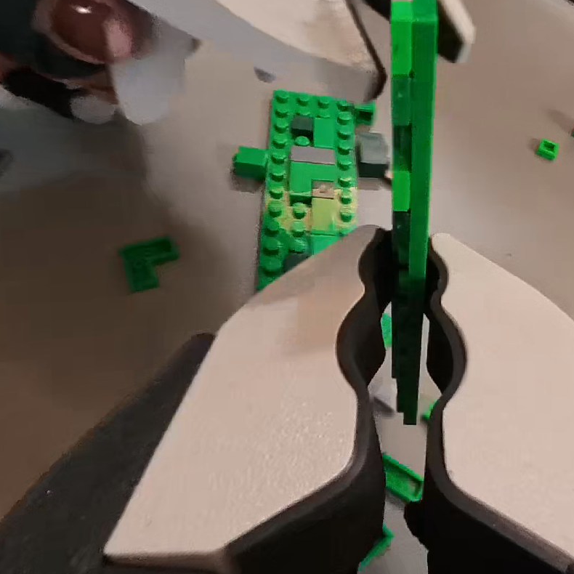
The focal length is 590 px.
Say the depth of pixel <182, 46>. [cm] 12.4 cm.
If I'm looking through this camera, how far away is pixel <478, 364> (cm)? 8.5 cm.
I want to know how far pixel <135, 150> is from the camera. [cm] 22.1 cm.
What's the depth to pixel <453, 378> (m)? 0.091 m.
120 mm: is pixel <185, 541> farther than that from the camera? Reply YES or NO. NO.
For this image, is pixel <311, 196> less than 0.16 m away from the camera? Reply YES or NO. NO.
